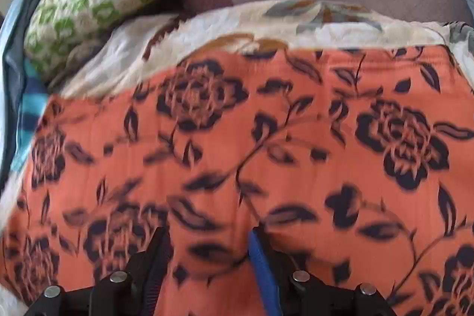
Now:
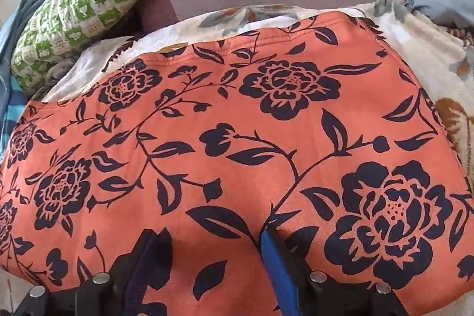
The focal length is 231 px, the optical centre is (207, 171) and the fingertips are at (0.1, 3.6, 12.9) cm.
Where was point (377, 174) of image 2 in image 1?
[470, 258]
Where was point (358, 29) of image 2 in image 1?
[457, 75]
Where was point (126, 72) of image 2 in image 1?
[193, 73]
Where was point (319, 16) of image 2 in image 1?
[426, 48]
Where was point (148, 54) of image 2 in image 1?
[224, 52]
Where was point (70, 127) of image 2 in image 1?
[119, 145]
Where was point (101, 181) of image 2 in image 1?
[192, 244]
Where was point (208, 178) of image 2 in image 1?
[337, 258]
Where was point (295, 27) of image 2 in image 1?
[400, 53]
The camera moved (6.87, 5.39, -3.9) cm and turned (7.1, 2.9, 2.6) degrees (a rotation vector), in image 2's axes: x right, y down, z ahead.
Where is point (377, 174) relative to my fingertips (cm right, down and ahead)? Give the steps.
Match in image 1: (470, 258)
Lens distortion: too large to triangulate
Estimated depth ≈ 10.5 cm
Right of the camera ≈ 9.6 cm
Down from the camera ≈ 0.2 cm
From the fingertips = (right, down, depth) - fingertips = (9.6, 0.2, 10.5) - (0.1, 3.6, 12.9) = (9.5, -3.4, -2.4) cm
Would closing now pinch that exact spot? no
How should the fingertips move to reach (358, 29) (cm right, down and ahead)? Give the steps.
Match in image 1: (457, 75)
Lens distortion: too large to triangulate
Estimated depth ≈ 15.8 cm
Right of the camera ≈ 14.9 cm
Down from the camera ≈ -13.9 cm
From the fingertips = (right, down, depth) - fingertips = (14.9, -13.9, 15.8) - (0.1, 3.6, 12.9) = (14.8, -17.5, 2.9) cm
Would closing now pinch that exact spot? no
